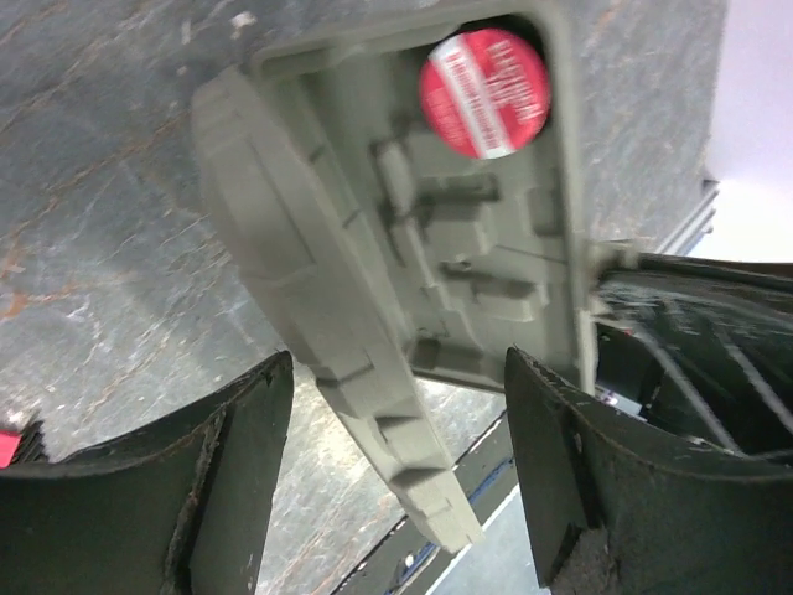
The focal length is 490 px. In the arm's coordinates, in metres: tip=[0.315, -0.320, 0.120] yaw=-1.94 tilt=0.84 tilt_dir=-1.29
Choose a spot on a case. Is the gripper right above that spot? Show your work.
Case: at (372, 310)
Where the gripper would land: (244, 273)
Offset right in the picture: about -0.023 m (measured in the arm's xy plane; from this camera angle, the point appears right of the landing spot)
Offset up in the picture: about 0.031 m (measured in the arm's xy plane; from this camera angle, the point appears below the landing spot)
Picture right, in the arm's axes = (cos(yaw), sin(yaw)) = (cos(-1.94), sin(-1.94)) = (-0.361, -0.933)
Picture up, in the arm's axes = (-sin(yaw), cos(yaw)) = (0.933, -0.361)
Move = offset right * picture right + offset up * picture up = -0.023 * (-0.361, -0.933) + 0.031 * (0.933, -0.361) = (0.037, 0.010) m
Target = tip + move = (0.315, -0.320) + (0.037, 0.010) = (0.352, -0.310) m
Distance to move = sqrt(0.037^2 + 0.010^2) = 0.038 m
Lined up (within 0.02 m)? 0.038 >= 0.02, so no
